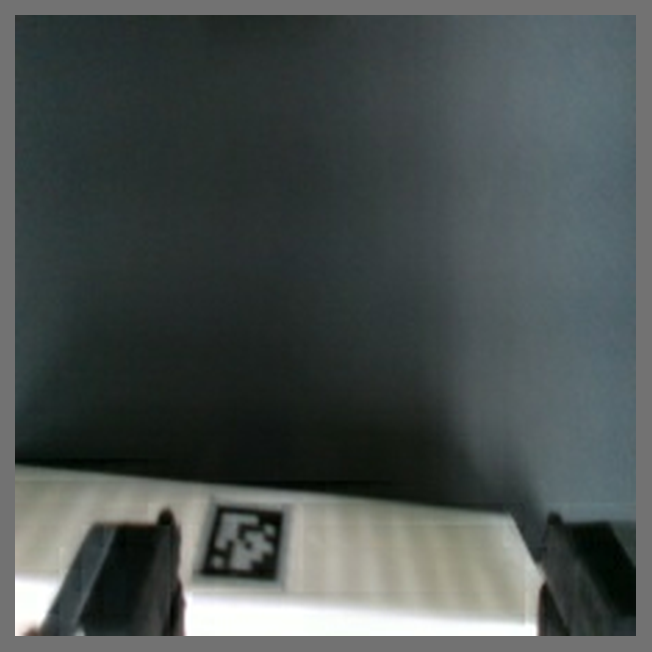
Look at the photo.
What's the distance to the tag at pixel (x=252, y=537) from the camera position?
4.8 in

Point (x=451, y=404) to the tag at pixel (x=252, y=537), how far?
2.5 in

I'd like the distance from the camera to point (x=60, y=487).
5.1 in

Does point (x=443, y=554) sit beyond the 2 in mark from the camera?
yes

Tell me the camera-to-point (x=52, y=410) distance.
5.2 in

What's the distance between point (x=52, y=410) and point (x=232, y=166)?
2.7 in

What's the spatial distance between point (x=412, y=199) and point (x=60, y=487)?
4.5 in

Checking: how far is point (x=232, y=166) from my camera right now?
4.9 in

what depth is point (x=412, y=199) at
5.0 in

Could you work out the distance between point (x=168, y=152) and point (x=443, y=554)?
3.9 in

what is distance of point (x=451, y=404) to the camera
5.3 in

